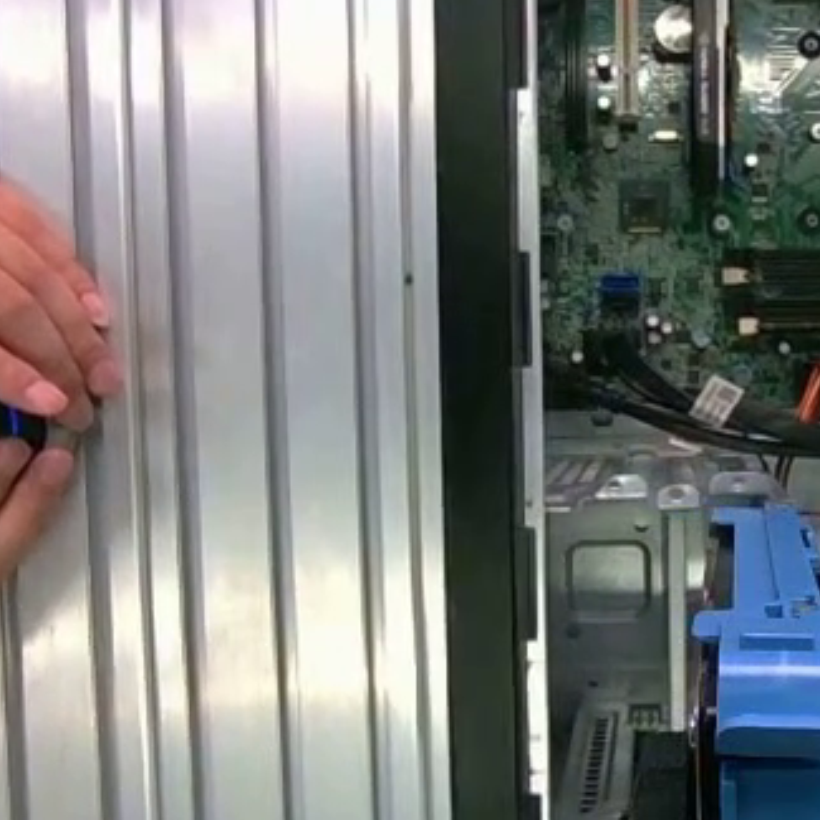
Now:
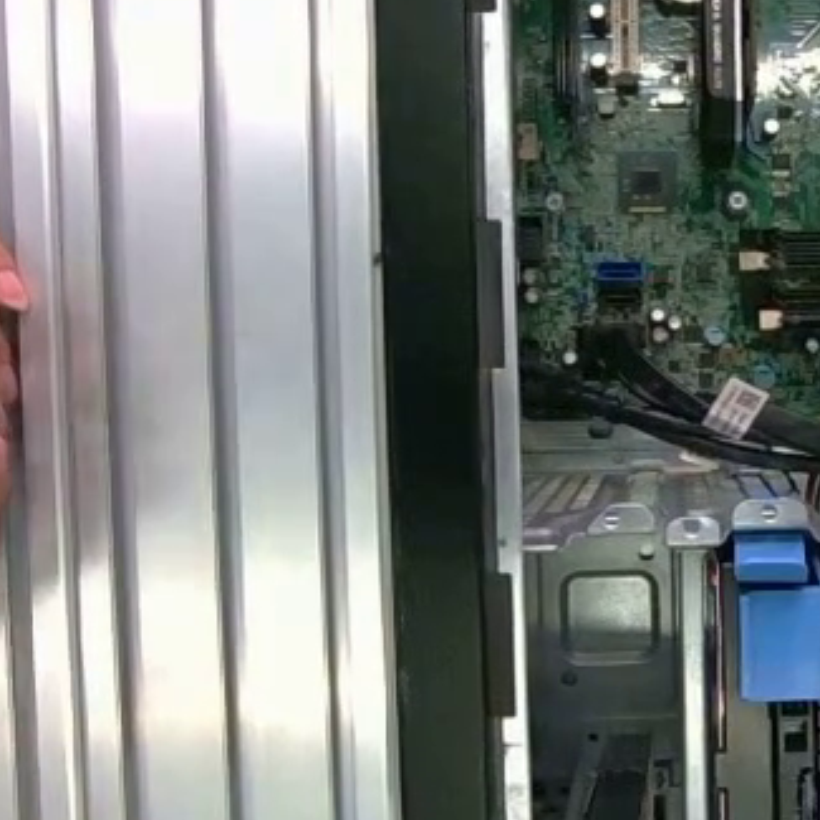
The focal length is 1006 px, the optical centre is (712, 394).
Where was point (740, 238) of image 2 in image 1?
[724, 256]
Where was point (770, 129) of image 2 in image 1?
[750, 163]
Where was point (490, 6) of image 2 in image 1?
[521, 88]
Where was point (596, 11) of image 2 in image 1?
[602, 60]
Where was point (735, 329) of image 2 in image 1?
[718, 333]
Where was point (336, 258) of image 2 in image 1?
[373, 277]
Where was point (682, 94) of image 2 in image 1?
[675, 131]
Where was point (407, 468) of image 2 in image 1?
[455, 449]
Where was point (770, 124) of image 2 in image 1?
[750, 159]
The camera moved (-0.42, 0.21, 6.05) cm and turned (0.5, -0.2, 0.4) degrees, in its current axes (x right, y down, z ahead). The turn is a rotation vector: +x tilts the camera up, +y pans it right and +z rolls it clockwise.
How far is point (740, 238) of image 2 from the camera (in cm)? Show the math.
Same point in image 1: (724, 256)
Lens distortion: small
With the camera's turn undone = (724, 256) rotated by (-0.5, 0.2, -0.4) degrees = (727, 265)
Disparity in y = 265 - 238 = 27 px
Pixels from centre = 265 - 394 = -129 px
Depth = (focal length · move down - pixels from centre · move ahead) / disparity = (1006 · 0.21 - (-129) · 6.05) / 27 = (211.26 - (-780.45)) / 27 = 991.71 / 27 = 36.7 cm
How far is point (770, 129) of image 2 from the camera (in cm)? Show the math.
Same point in image 1: (750, 163)
Lens distortion: small
With the camera's turn undone = (750, 163) rotated by (-0.5, 0.2, -0.4) degrees = (752, 172)
Disparity in y = 172 - 129 = 43 px
Pixels from centre = 172 - 394 = -222 px
Depth = (focal length · move down - pixels from centre · move ahead) / disparity = (1006 · 0.21 - (-222) · 6.05) / 43 = (211.26 - (-1343.1)) / 43 = 1554.36 / 43 = 36.1 cm
